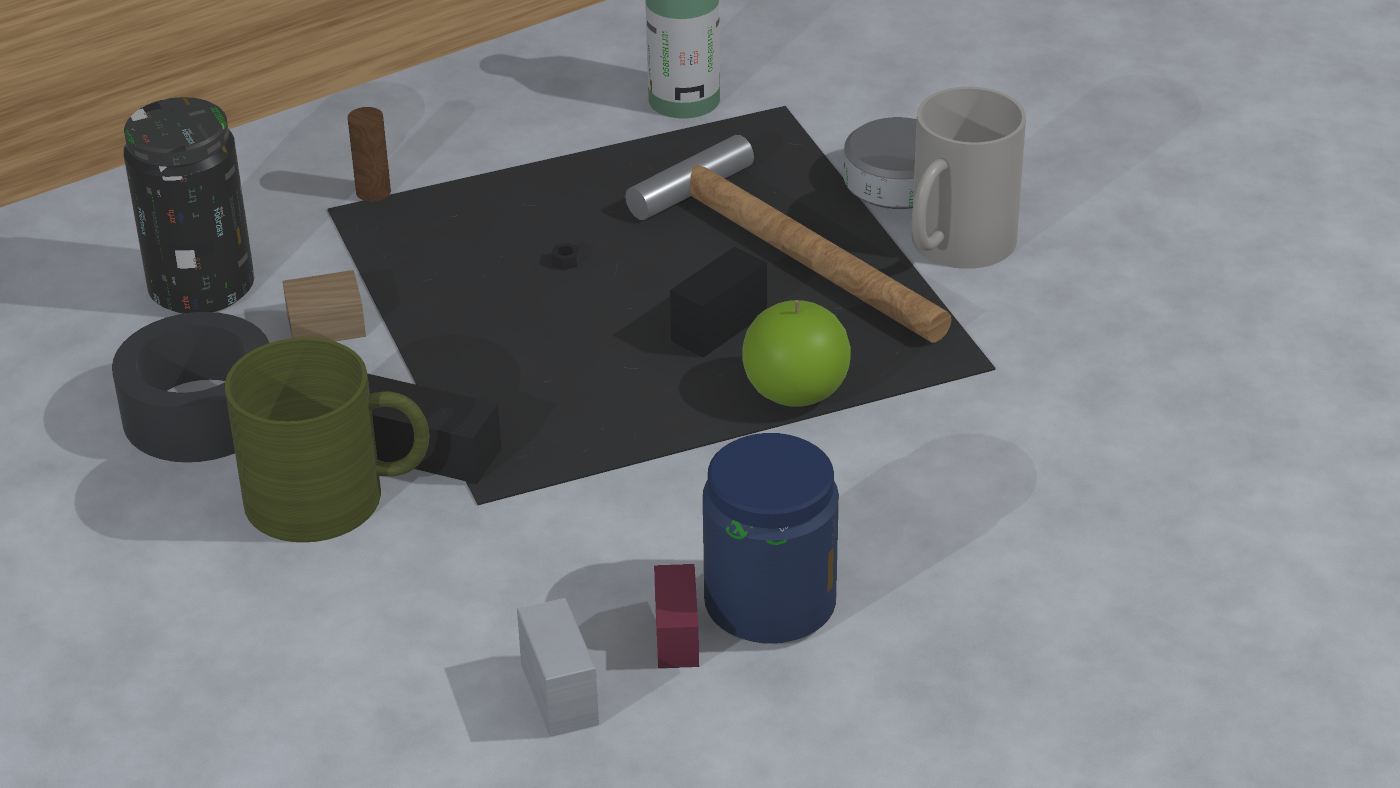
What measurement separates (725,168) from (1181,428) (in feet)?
1.434

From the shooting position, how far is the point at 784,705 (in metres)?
1.599

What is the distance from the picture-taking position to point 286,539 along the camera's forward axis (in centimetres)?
172.4

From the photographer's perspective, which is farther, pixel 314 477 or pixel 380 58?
pixel 380 58

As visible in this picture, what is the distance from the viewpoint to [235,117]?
7.167 ft

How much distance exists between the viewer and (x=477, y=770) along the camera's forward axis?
156.0 cm

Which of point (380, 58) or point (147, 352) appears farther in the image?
point (380, 58)

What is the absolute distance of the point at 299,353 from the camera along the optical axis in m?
1.738

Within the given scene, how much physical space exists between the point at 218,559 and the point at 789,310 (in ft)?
1.379

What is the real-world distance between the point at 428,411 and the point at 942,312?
1.239 ft

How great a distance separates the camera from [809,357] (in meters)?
1.781

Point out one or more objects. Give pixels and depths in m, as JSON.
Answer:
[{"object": "cylinder", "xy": [369, 153], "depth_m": 2.009}, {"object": "hammer", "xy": [782, 232], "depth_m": 1.957}]

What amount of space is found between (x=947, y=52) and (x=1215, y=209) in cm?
30.4

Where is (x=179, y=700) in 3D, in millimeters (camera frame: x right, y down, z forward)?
(-320, 188, 1610)

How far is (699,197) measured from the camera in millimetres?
2014

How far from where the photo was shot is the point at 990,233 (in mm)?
1941

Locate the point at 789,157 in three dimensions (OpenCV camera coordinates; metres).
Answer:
(0.071, -0.188, 2.077)

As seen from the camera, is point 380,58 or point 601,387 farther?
point 380,58
